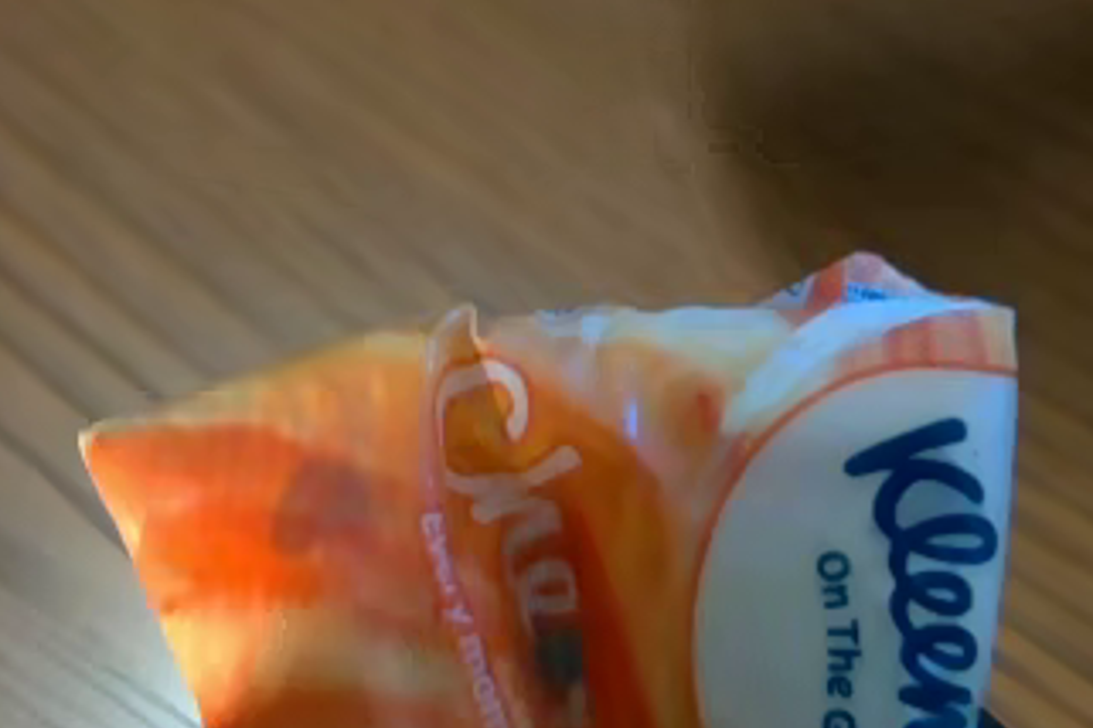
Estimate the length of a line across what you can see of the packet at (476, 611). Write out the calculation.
Real size ≈ 5.2 cm
Edges: (159, 615), (997, 606)
Apparent size = √((997 − 159)² + (615 − 606)²) = 838 px
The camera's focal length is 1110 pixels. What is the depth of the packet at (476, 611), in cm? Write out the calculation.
Depth = focal length × real size / apparent size = 1110 × 5.2 / 838 = 6.9 cm
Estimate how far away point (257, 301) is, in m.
0.187
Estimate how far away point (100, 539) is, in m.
0.196
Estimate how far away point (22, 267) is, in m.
0.194
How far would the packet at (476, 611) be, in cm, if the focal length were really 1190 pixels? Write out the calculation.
Depth = focal length × real size / apparent size = 1190 × 5.2 / 838 = 7.4 cm
